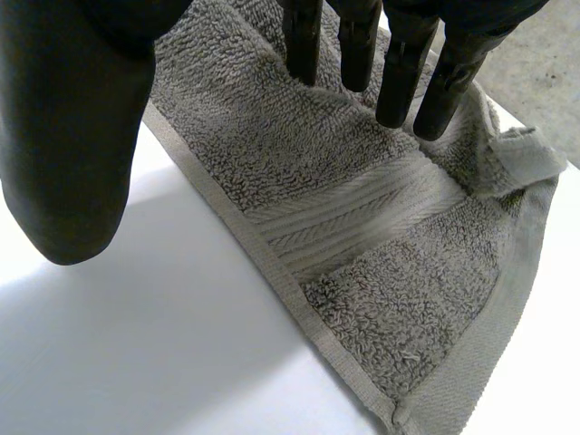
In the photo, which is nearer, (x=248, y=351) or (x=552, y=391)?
(x=248, y=351)

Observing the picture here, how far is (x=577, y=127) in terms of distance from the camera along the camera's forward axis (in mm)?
566

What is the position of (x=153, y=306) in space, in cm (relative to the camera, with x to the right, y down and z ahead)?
(-4.1, 2.9, 11.0)

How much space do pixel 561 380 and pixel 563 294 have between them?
7.9cm

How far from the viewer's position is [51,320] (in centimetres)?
9.9

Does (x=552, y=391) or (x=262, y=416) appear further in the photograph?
(x=552, y=391)

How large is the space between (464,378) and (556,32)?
2.117 ft

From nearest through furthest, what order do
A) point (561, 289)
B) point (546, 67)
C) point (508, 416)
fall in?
1. point (508, 416)
2. point (561, 289)
3. point (546, 67)

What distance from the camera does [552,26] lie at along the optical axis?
1.816ft

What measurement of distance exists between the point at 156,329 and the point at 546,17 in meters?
0.72

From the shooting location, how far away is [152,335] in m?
0.11

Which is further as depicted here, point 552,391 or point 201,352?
point 552,391

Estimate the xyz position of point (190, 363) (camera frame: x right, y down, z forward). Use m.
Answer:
(-0.029, 0.045, 0.106)

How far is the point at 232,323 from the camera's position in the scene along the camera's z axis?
0.12 m

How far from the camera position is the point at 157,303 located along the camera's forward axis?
111 millimetres

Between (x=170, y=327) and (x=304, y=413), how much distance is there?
0.05m

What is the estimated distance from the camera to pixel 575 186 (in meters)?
0.47

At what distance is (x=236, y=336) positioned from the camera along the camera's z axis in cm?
11.5

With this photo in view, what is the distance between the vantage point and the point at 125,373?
0.325 feet

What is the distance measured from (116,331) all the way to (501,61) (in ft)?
2.36

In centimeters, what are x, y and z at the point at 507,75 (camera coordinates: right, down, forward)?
(37.9, -23.9, 60.8)

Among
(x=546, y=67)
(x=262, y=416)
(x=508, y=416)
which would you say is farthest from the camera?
(x=546, y=67)

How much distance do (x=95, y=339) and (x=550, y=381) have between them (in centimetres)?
19.5
